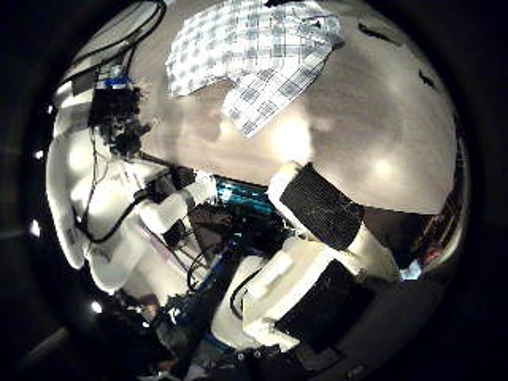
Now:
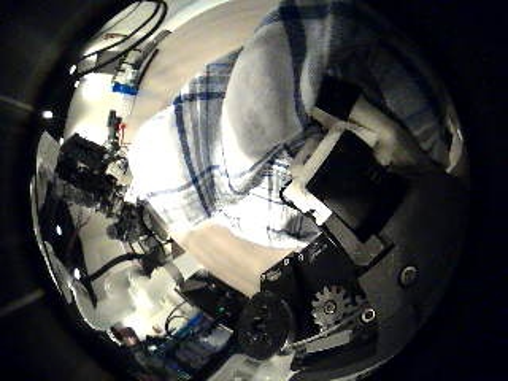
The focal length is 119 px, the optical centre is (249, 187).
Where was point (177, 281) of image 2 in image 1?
[188, 204]
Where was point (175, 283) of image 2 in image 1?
[187, 205]
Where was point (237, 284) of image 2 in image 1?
[238, 171]
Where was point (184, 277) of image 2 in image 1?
[195, 197]
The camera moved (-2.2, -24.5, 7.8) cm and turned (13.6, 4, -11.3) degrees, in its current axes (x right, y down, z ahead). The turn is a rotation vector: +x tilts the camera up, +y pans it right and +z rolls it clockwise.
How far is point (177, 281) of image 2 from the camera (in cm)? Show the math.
Match in image 1: (188, 204)
Lens distortion: too large to triangulate
Depth ≈ 32.0 cm
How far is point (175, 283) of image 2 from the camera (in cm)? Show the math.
Match in image 1: (187, 205)
Lens distortion: too large to triangulate
Depth ≈ 31.1 cm
